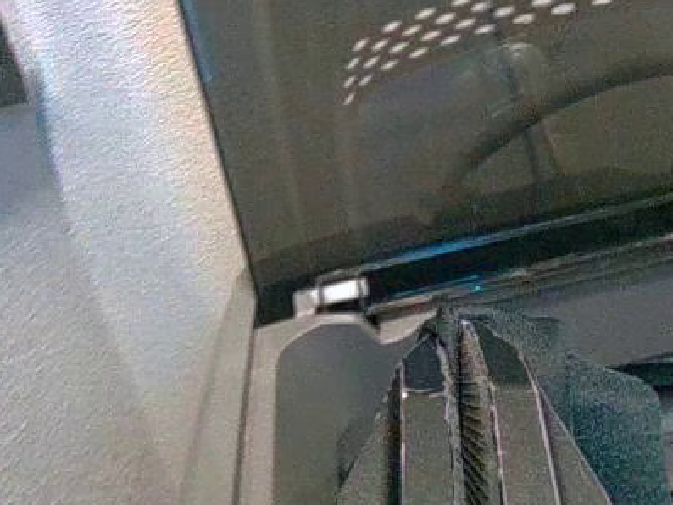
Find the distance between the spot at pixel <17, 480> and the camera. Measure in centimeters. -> about 38.3 centimeters
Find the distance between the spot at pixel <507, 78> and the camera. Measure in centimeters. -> about 40.4 centimeters
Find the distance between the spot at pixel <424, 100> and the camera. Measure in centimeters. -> about 40.3 centimeters
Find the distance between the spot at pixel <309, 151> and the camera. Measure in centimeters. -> about 40.4 centimeters
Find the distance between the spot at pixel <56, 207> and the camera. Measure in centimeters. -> about 52.4 centimeters
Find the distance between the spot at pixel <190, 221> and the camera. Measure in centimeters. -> about 57.3 centimeters
